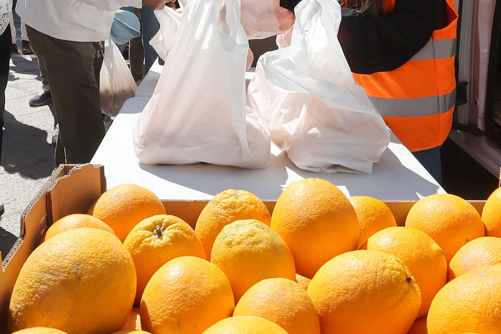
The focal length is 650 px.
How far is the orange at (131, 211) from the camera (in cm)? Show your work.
Edges: (104, 223), (151, 191)
Physical size ≈ 11.0 cm
Apparent size = √((151 - 104)² + (223 - 191)²) = 57 px
Distance = focal length × physical size / apparent size = 650 × 11.0 / 57 = 125.4 cm
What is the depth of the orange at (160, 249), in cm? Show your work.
Edges: (135, 297), (205, 253)
Physical size ≈ 14.2 cm
Apparent size = √((205 - 135)² + (297 - 253)²) = 83 px
Distance = focal length × physical size / apparent size = 650 × 14.2 / 83 = 111.2 cm
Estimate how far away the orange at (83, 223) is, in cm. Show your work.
Edges: (43, 237), (112, 230)
Physical size ≈ 12.1 cm
Apparent size = √((112 - 43)² + (237 - 230)²) = 69 px
Distance = focal length × physical size / apparent size = 650 × 12.1 / 69 = 114.0 cm
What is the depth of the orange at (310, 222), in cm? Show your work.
Edges: (292, 182), (335, 256)
Physical size ≈ 15.3 cm
Apparent size = √((335 - 292)² + (256 - 182)²) = 86 px
Distance = focal length × physical size / apparent size = 650 × 15.3 / 86 = 115.6 cm
